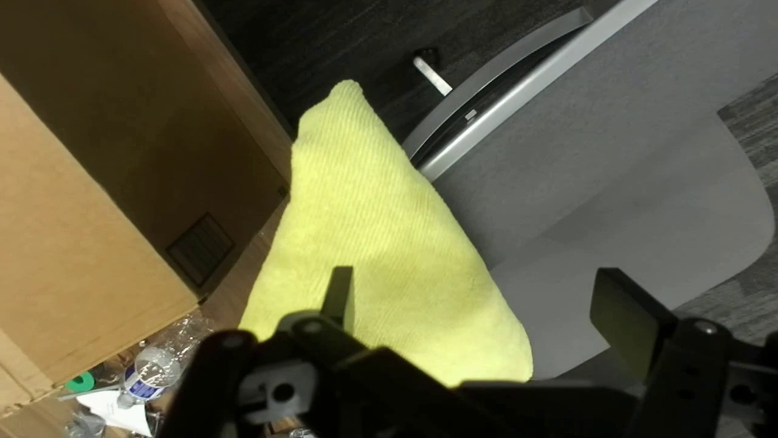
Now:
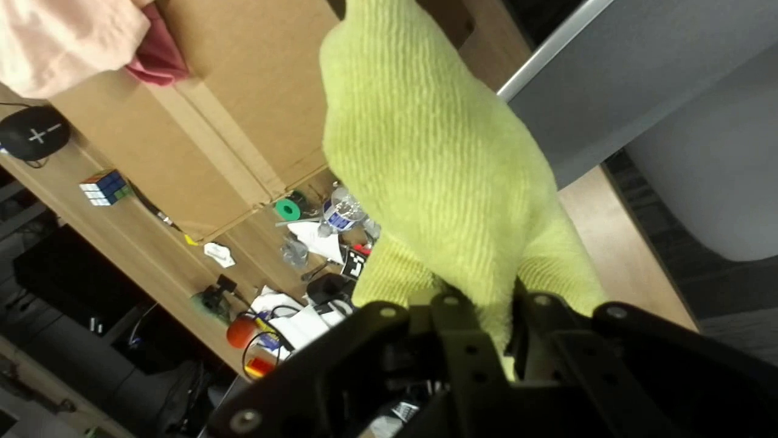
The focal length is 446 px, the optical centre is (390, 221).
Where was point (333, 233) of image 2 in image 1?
[137, 404]
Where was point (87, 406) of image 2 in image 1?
out of view
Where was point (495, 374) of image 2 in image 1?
on the gripper
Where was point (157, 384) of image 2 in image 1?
out of view
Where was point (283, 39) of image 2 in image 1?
[52, 226]
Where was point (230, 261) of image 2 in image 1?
out of view
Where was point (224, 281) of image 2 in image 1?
out of view
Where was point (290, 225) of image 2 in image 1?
[81, 397]
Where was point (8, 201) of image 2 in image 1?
out of view
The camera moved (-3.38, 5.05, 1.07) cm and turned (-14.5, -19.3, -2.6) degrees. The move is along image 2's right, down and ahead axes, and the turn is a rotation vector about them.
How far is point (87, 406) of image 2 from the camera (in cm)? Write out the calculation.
In image 1: out of view, so can't triangulate
Depth ≈ 226.4 cm
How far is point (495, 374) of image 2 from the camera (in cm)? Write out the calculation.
In image 1: it moves with the camera, so can't triangulate
Depth ≈ 8.9 cm
